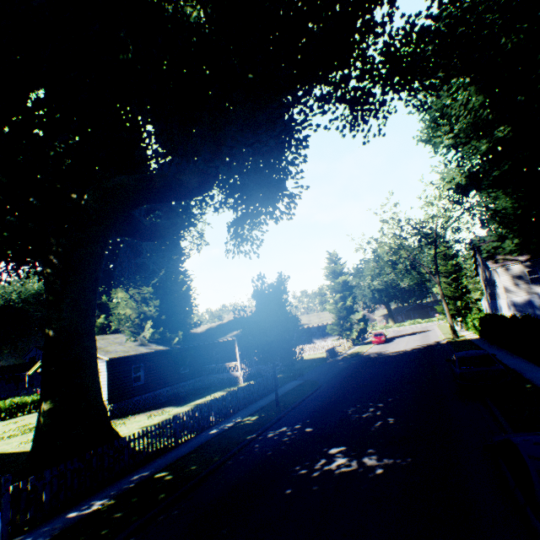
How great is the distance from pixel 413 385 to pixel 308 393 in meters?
6.13

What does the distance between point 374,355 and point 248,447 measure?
22.3 metres

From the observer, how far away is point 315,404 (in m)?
14.9

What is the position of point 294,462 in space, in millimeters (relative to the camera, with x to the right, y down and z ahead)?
(783, 6276, 8789)

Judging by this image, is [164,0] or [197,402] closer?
[164,0]

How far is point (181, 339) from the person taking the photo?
25672 mm

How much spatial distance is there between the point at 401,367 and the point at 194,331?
920 inches

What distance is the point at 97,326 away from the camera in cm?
3225

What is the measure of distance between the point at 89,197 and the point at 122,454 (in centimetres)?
1057

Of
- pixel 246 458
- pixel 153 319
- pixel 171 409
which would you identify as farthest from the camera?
pixel 153 319

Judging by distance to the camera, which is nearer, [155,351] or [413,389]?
[413,389]

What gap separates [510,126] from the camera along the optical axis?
63.5 ft

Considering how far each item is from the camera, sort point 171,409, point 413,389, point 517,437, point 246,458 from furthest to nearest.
1. point 171,409
2. point 413,389
3. point 246,458
4. point 517,437

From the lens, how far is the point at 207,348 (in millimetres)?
30297

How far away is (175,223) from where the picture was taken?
17.5m

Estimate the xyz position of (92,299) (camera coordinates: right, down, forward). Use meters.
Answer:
(-7.70, 1.26, 11.71)

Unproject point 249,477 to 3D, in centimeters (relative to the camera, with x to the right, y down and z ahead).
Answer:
(-64, 644, 840)

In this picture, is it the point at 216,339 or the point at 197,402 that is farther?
the point at 216,339

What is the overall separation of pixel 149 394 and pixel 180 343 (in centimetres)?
503

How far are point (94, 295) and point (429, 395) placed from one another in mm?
16301

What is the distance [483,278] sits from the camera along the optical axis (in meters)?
34.9

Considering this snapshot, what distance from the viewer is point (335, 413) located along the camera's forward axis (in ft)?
42.4

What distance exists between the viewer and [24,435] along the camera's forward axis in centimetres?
1995
